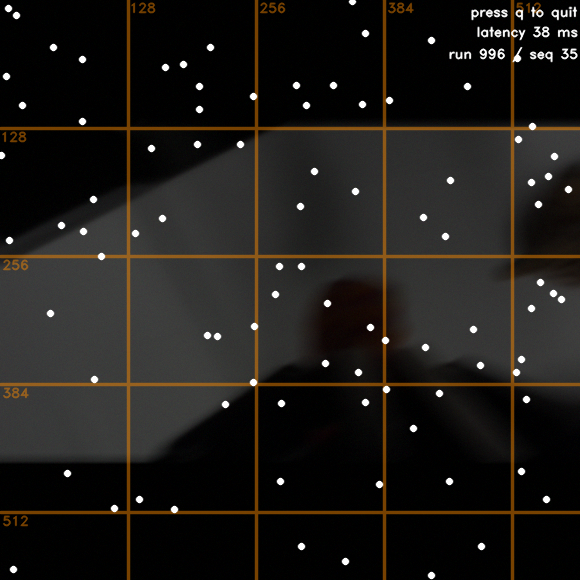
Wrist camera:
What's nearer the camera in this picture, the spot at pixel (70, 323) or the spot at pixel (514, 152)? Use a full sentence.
Between the spot at pixel (70, 323) and the spot at pixel (514, 152), the one more in the foreground is the spot at pixel (514, 152).
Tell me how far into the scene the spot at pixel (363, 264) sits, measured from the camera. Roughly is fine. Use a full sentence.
From where the picture was taken, the spot at pixel (363, 264) is about 272 mm away.
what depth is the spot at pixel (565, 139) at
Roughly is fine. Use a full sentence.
In camera coordinates, the spot at pixel (565, 139) has a depth of 241 mm.
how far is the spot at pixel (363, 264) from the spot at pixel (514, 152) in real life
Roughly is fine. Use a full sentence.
The direct distance between the spot at pixel (514, 152) and the spot at pixel (363, 264) works out to 140 mm.
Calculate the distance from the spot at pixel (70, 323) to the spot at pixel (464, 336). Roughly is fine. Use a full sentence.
The vector from the spot at pixel (70, 323) to the spot at pixel (464, 336) has a length of 357 mm.
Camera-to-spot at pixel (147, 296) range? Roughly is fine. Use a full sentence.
From the viewpoint of this photo, the spot at pixel (147, 296) is 289 mm away.
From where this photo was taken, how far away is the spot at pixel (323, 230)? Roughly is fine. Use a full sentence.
The photo places the spot at pixel (323, 230) at a depth of 267 mm.
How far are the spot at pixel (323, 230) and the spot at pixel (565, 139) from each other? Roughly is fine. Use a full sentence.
The distance of the spot at pixel (323, 230) from the spot at pixel (565, 139) is about 191 mm.
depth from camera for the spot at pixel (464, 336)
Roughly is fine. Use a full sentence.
The spot at pixel (464, 336) is at a depth of 281 mm.
